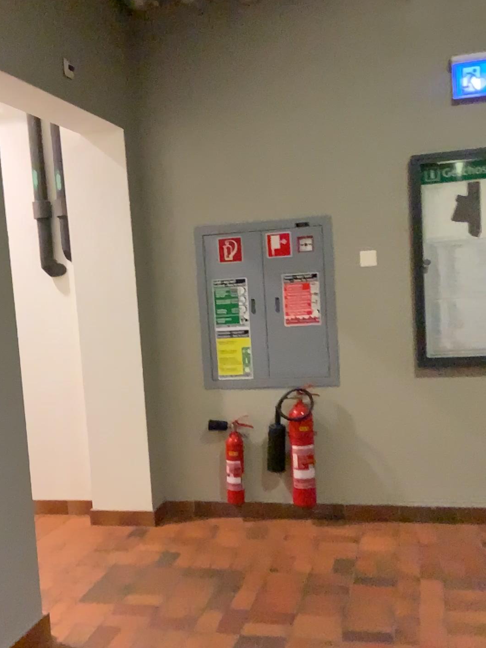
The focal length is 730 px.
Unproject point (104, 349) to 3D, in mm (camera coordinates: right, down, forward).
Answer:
(-815, 152, 4238)

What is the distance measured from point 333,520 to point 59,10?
117 inches

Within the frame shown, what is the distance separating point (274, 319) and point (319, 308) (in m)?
0.26

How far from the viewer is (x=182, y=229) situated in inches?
168

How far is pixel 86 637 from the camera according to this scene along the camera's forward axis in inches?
114

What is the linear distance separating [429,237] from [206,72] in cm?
155

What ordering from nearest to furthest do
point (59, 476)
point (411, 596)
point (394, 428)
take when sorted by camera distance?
point (411, 596)
point (394, 428)
point (59, 476)

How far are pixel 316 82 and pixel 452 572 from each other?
2.61m

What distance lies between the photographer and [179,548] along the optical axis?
3811mm

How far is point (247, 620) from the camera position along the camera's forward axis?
2.99 m

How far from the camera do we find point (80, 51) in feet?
11.8

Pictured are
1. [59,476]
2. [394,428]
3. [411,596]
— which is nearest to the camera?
[411,596]

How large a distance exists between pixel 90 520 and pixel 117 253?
1613mm

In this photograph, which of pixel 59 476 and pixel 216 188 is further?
pixel 59 476

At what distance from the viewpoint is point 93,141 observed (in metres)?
4.08

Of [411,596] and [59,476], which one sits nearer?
[411,596]

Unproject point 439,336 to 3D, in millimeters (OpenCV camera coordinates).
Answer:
(1062, 67, 3964)

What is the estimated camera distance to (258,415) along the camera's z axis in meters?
4.24

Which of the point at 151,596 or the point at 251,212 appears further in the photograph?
the point at 251,212

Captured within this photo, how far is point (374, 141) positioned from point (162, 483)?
91.7 inches

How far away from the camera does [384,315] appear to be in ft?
13.2

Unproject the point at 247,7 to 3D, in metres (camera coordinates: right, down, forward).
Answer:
(0.02, -1.73, 4.05)

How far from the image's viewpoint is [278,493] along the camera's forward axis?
4216 mm
